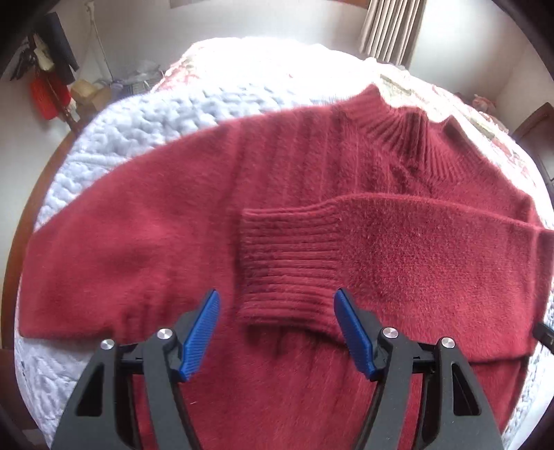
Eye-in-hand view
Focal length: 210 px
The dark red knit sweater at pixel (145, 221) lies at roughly 134 mm from the camera.
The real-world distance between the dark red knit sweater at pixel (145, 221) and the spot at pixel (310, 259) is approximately 119 mm.
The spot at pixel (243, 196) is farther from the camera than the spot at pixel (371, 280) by 21 mm.
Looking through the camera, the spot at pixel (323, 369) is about 107 mm away.
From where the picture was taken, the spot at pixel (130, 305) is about 113 mm away.
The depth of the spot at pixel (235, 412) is 96 mm.
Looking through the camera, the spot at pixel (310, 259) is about 126 mm away.
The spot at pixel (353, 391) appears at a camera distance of 99 mm.
